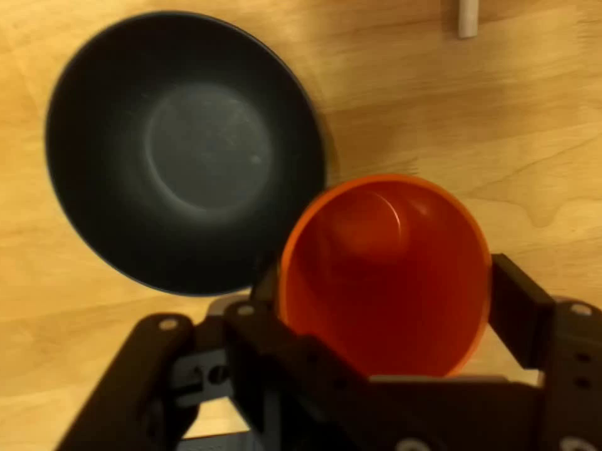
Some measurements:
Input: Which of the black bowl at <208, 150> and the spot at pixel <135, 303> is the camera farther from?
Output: the spot at pixel <135, 303>
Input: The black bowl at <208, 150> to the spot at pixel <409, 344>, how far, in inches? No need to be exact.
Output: ~8 inches
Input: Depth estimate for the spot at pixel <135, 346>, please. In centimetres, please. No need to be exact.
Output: ~10 centimetres
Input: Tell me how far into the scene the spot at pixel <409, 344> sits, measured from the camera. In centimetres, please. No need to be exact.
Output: ~19 centimetres
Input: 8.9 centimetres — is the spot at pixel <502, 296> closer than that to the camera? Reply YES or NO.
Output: NO
